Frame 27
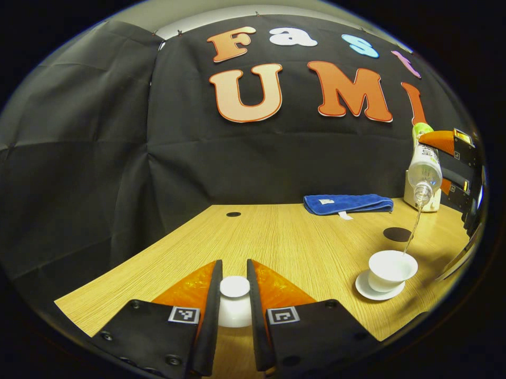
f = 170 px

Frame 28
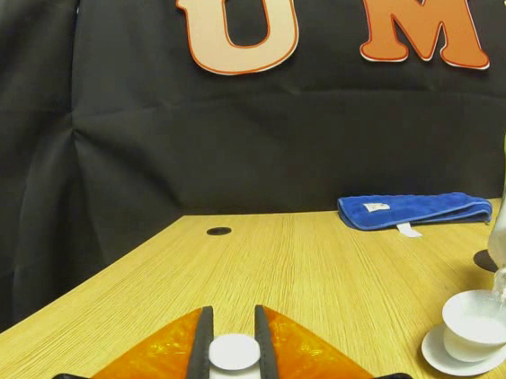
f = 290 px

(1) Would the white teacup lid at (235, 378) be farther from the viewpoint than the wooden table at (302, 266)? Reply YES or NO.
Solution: NO
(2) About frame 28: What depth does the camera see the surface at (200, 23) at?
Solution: 62.6 cm
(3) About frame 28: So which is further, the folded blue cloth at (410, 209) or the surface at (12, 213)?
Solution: the folded blue cloth at (410, 209)
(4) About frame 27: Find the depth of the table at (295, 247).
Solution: 36.7 cm
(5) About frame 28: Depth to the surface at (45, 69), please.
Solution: 50.8 cm
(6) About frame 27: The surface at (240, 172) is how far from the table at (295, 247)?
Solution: 45.4 cm
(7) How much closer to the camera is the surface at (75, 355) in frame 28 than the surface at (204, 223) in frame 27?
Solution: 35.1 cm
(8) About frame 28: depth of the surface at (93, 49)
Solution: 61.6 cm
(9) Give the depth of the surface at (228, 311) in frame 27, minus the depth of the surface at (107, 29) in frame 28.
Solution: -53.1 cm
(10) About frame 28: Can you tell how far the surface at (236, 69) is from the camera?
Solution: 65.6 cm
